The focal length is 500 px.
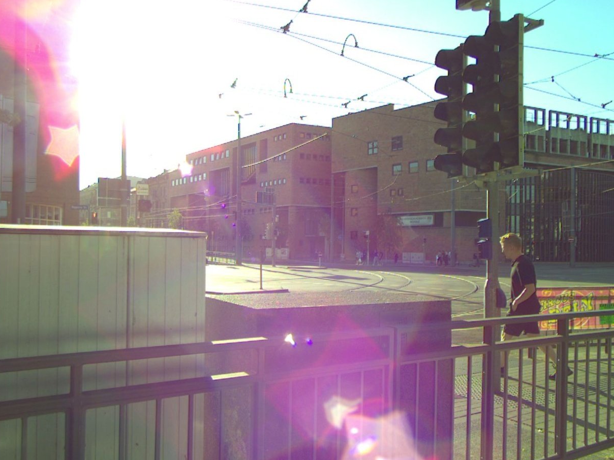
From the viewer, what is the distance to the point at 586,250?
7159cm

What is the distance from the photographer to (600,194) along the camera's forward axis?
73.5 metres

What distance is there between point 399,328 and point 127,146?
26.3 metres

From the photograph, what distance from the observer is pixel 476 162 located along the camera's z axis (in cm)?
525

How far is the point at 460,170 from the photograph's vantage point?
5.47 metres

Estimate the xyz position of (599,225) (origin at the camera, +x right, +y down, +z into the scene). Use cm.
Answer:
(3922, -56, 7340)

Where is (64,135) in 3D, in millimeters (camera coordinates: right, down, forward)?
(-13207, -4976, 25949)

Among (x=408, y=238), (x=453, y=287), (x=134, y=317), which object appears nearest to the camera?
(x=134, y=317)

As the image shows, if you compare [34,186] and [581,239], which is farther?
[581,239]

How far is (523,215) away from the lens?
69.0 metres

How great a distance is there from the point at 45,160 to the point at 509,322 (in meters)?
25.6

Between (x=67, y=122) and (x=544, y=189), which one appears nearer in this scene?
(x=67, y=122)

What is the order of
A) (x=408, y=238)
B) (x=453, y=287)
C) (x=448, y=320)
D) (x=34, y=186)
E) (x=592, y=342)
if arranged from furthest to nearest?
(x=408, y=238)
(x=34, y=186)
(x=453, y=287)
(x=448, y=320)
(x=592, y=342)

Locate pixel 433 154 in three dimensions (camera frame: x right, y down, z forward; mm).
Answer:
(1333, -777, 5597)

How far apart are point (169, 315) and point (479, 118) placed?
806cm

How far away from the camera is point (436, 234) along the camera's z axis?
218 ft

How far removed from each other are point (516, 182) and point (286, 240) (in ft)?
106

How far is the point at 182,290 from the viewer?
16.6m

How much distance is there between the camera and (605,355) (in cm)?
759

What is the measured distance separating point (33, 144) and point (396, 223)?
49402 mm

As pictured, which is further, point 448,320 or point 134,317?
point 448,320

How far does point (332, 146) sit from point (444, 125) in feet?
243

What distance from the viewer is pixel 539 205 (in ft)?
228
